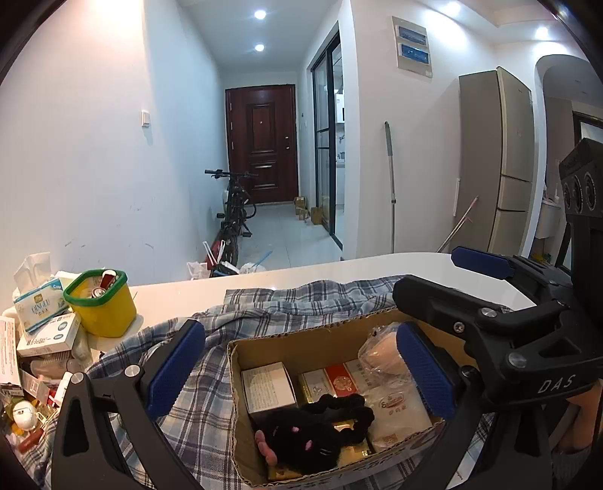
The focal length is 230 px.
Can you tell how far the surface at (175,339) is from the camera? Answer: I'd estimate 8.7 cm.
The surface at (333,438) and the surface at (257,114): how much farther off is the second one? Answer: Estimated 321.2 cm.
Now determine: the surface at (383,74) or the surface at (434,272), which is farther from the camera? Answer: That would be the surface at (383,74).
